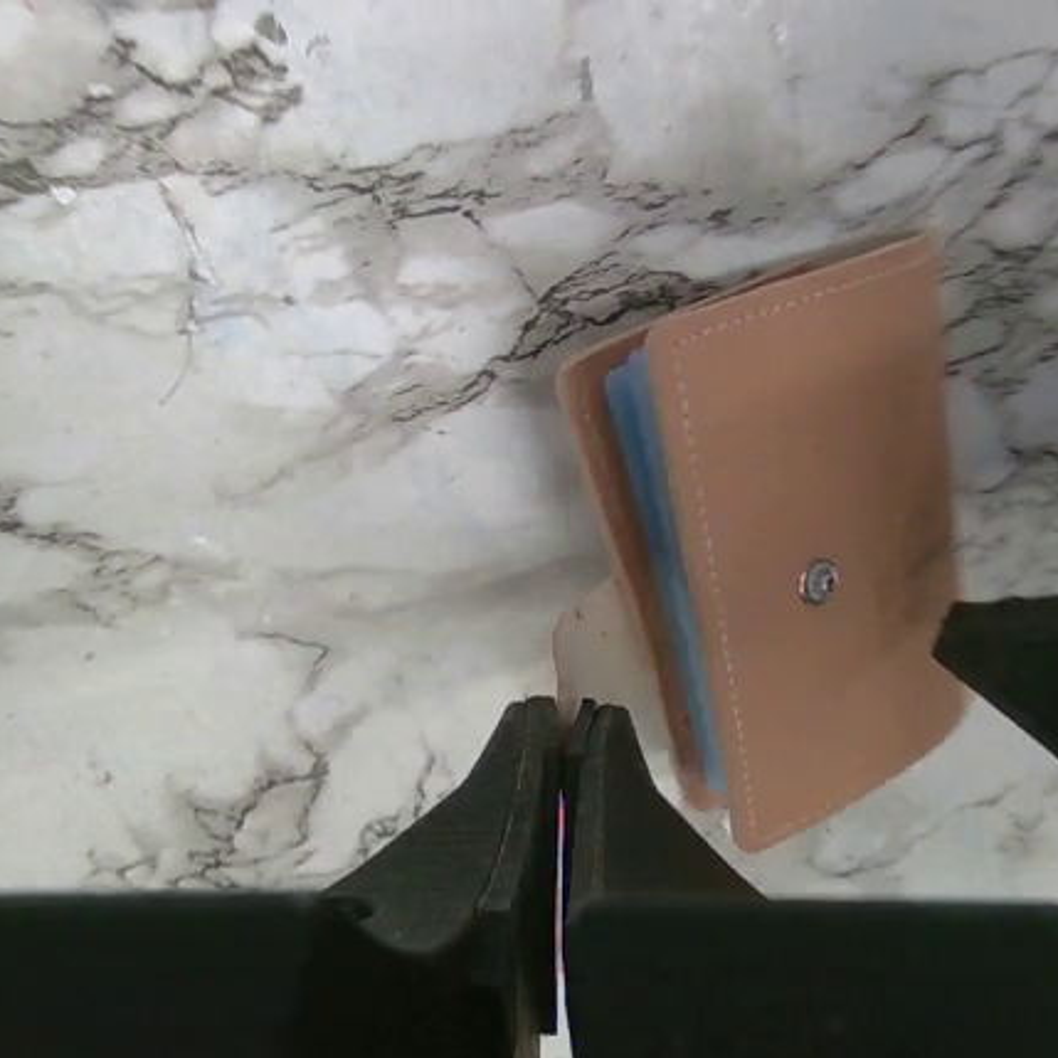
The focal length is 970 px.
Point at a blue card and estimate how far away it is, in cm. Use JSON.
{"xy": [627, 388], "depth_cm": 16.3}
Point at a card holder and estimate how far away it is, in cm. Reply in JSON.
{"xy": [797, 383], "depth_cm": 16.5}
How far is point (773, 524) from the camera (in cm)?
16.8
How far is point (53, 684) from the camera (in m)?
0.191
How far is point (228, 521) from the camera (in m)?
0.186
